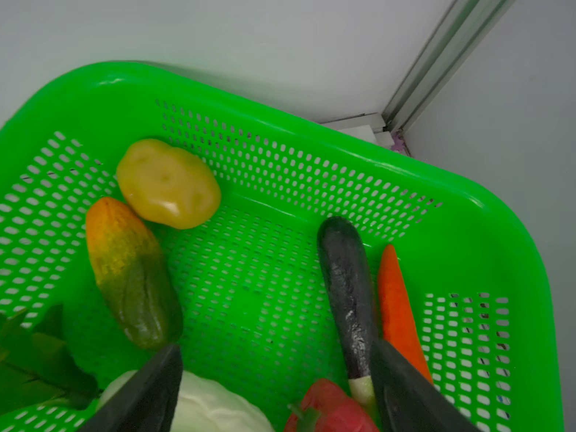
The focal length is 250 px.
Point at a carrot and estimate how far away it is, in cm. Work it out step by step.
Pixel: (396, 301)
Edges: (382, 321), (412, 312)
Apparent size = √((412 − 382)² + (321 − 312)²) = 31 px
Real size ≈ 2.7 cm
Depth = focal length × real size / apparent size = 250 × 2.7 / 31 = 21.8 cm
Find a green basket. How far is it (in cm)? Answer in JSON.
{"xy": [269, 126], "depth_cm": 19.0}
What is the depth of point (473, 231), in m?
0.189
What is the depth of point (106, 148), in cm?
21.9
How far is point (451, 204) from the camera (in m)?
0.192
